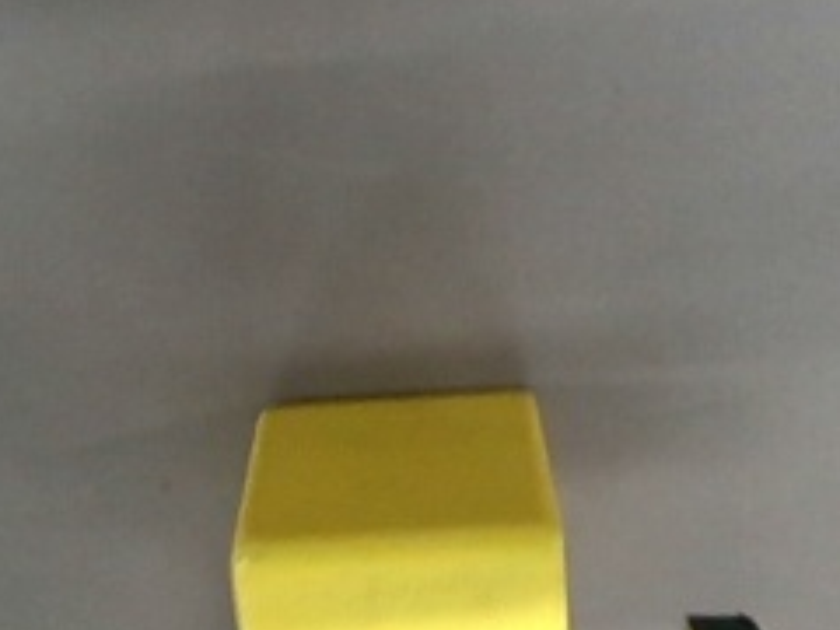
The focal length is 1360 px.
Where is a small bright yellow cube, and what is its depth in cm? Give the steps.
Location: (404, 600)
Opposite edges: (238, 614), (563, 595)
Apparent size = sqrt((563 - 238)^2 + (614 - 595)^2) = 326 px
Physical size ≈ 4.8 cm
Distance = focal length * physical size / apparent size = 1360 * 4.8 / 326 = 20.0 cm
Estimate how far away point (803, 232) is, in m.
0.231
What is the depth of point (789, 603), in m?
0.252
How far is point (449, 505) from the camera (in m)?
0.207
